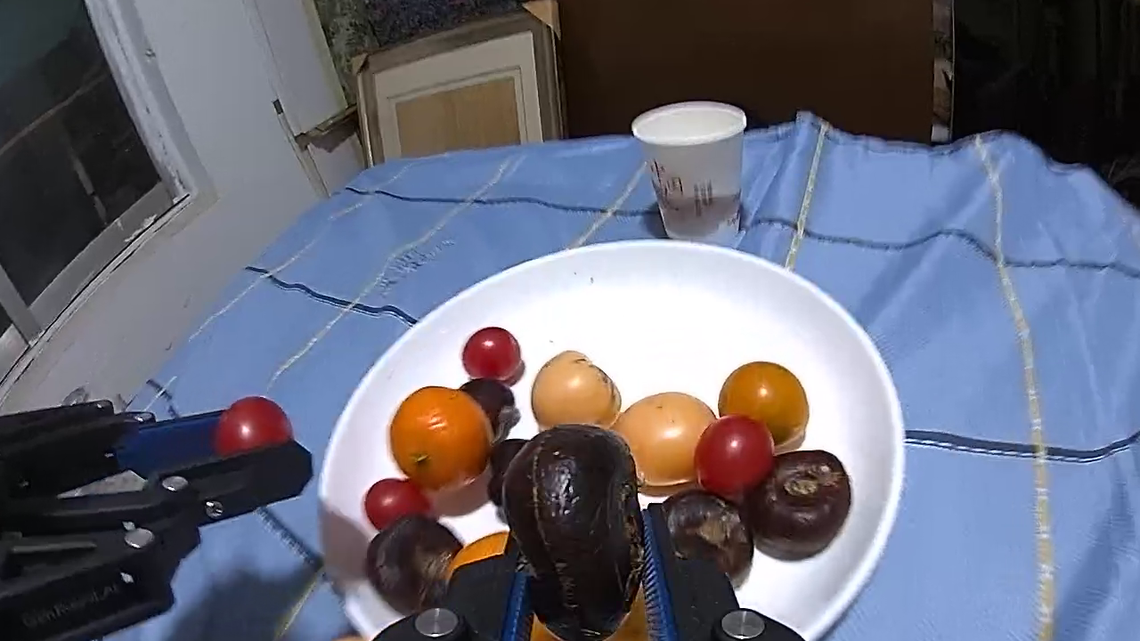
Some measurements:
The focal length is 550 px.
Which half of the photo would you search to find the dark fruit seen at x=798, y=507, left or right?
Right.
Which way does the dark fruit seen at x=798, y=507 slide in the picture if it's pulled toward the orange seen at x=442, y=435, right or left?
Left.
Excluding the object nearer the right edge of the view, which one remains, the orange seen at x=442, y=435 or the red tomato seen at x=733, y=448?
The orange.
